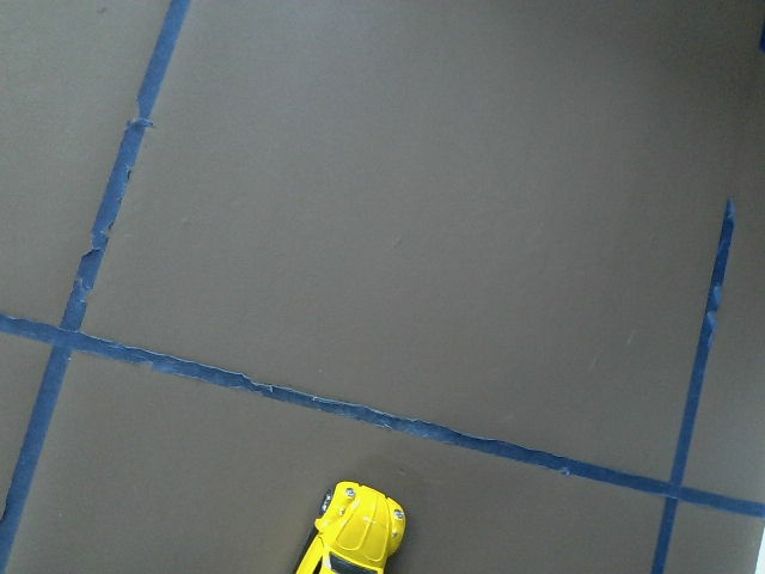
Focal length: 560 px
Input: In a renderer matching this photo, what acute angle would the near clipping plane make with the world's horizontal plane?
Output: approximately 12°
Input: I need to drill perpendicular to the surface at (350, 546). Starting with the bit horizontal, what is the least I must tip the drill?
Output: approximately 69°
